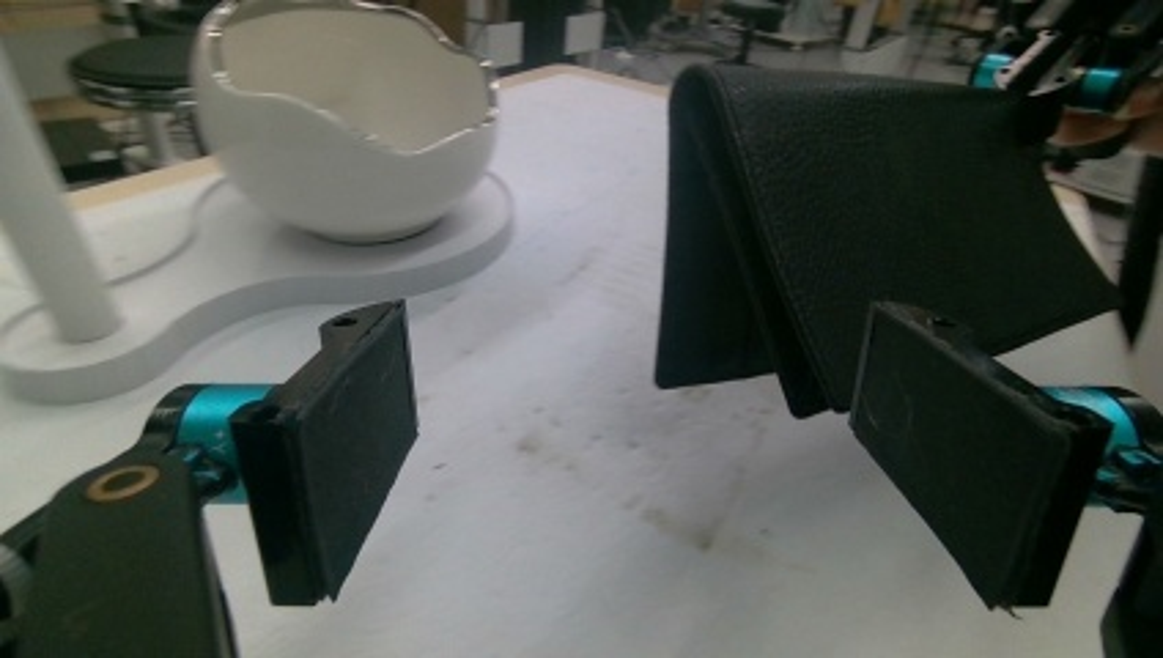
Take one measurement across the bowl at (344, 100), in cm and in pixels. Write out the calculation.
True size ≈ 12.4 cm
Edges: (201, 122), (495, 122)
Size in the image = 495 - 201 = 294 px
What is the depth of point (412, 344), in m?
0.259
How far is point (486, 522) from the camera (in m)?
0.190
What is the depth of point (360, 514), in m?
0.084
